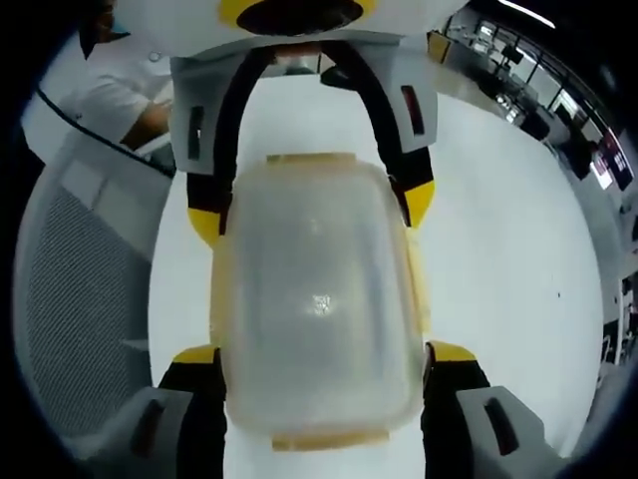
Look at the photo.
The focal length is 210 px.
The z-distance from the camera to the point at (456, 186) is 23.1 cm.
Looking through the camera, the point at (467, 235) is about 20.5 cm away.
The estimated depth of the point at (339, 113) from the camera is 26.9 cm.
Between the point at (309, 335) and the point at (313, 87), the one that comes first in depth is the point at (309, 335).
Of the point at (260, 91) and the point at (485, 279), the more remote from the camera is the point at (260, 91).
